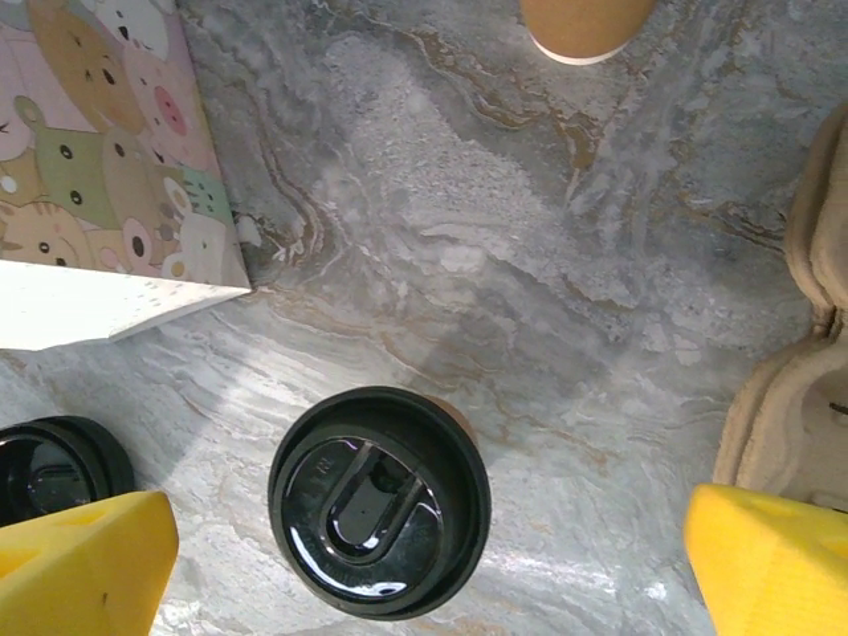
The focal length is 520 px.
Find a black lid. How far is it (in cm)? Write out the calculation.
Pixel: (380, 502)
Edges: (310, 411), (452, 594)
Span in pixels = √((452 − 310)² + (594 − 411)²) = 232 px
Actual span ≈ 8.6 cm
Distance from the camera = focal length × actual span ÷ span in pixels = 520 × 8.6 ÷ 232 = 19.3 cm
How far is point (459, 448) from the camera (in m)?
0.189
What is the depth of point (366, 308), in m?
0.297
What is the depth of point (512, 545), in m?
0.278
